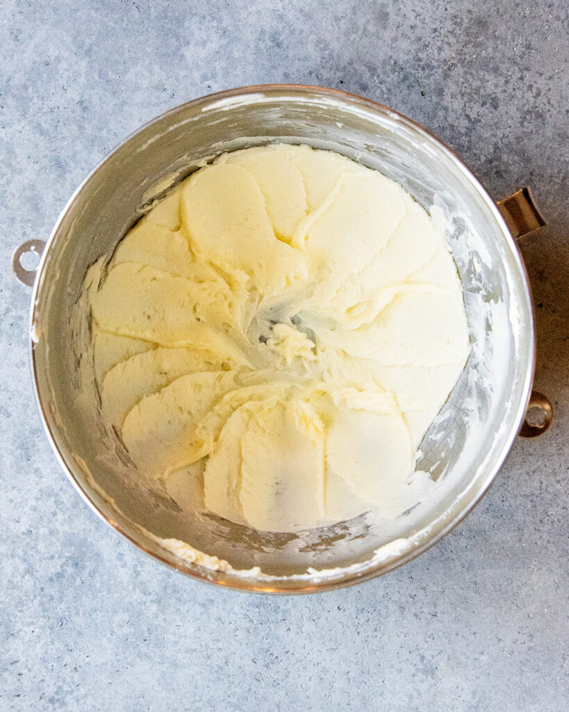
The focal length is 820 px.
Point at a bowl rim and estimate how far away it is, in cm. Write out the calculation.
Position in the image: (341, 578)
Opposite edges: (292, 87), (292, 592)
Apparent size = 592 - 87 = 505 px
Physical size ≈ 22.1 cm
Distance from the camera = focal length · physical size / apparent size = 820 · 22.1 / 505 = 35.9 cm
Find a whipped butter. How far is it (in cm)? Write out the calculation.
Position in the image: (281, 338)
Opposite edges: (244, 523), (318, 150)
Apparent size = √((318 - 244)² + (523 - 150)²) = 380 px
Physical size ≈ 18.5 cm
Distance from the camera = focal length · physical size / apparent size = 820 · 18.5 / 380 = 39.9 cm
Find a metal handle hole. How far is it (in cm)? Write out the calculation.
Position in the image: (27, 261)
Opposite edges: (22, 284), (33, 240)
Apparent size = √((33 - 22)² + (284 - 240)²) = 45 px
Physical size ≈ 2.2 cm
Distance from the camera = focal length · physical size / apparent size = 820 · 2.2 / 45 = 40.1 cm
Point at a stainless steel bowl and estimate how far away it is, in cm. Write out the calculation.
Position in the image: (449, 436)
Opposite edges: (18, 273), (530, 376)
Apparent size = √((530 - 18)² + (376 - 273)²) = 522 px
Physical size ≈ 24.0 cm
Distance from the camera = focal length · physical size / apparent size = 820 · 24.0 / 522 = 37.7 cm
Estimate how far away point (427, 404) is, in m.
0.401
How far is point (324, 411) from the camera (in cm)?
40.9
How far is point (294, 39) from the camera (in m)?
0.411
